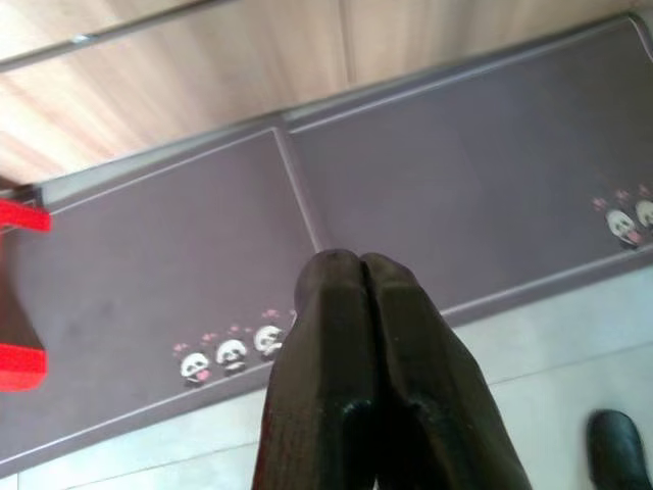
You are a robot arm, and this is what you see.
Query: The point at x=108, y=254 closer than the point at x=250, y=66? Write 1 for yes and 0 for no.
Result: 0
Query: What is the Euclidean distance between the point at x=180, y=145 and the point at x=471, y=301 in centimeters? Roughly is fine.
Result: The distance is about 59 cm.
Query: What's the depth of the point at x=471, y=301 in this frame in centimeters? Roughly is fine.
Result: It's 64 cm away.
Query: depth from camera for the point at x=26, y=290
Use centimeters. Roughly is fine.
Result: The camera is 76 cm from the point at x=26, y=290.
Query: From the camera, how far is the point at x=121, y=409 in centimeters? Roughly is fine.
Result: The point at x=121, y=409 sits about 69 cm away.
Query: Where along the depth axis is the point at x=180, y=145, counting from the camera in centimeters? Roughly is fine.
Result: Estimated at 78 cm.
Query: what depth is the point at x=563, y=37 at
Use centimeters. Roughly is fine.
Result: Maybe 74 cm.
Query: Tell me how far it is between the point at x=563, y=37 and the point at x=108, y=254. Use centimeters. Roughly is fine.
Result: Roughly 91 cm in a straight line.
